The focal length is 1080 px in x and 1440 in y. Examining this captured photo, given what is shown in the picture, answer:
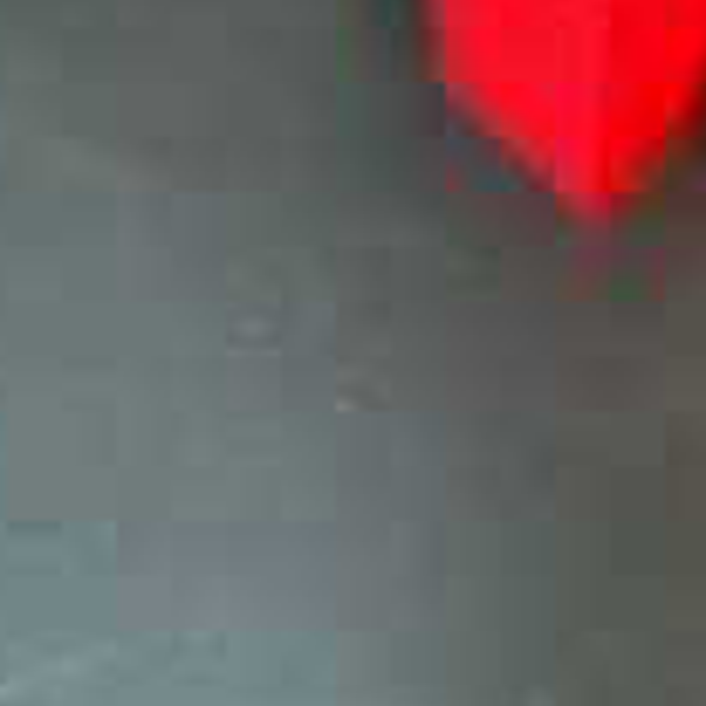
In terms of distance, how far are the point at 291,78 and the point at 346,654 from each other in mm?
65

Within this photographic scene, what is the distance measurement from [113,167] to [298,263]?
29mm

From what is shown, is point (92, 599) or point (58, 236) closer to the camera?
point (92, 599)

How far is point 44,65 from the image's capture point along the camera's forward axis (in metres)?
0.161

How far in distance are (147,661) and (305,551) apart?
1.8 centimetres

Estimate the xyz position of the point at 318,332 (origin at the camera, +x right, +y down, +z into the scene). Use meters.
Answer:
(-0.004, -0.002, 0.136)

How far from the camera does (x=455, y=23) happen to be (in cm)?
14.1

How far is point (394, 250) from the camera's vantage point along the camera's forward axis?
14.0 centimetres

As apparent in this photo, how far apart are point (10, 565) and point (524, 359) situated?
60 millimetres

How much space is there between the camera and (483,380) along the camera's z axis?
0.130 metres

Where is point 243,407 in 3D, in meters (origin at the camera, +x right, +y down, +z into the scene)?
(-0.012, 0.005, 0.133)

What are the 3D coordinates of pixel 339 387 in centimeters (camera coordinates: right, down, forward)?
(-0.1, 0.3, 13.2)

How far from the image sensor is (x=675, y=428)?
12.4 centimetres

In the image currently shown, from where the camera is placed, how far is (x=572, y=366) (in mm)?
129

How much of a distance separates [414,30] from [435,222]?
0.027 metres

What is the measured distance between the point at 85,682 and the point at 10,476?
2.2 cm

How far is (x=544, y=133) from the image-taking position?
0.447 feet

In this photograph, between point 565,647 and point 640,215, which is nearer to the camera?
point 565,647

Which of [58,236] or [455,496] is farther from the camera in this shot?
[58,236]

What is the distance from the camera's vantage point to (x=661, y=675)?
0.113m

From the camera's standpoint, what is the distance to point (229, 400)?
0.439 feet
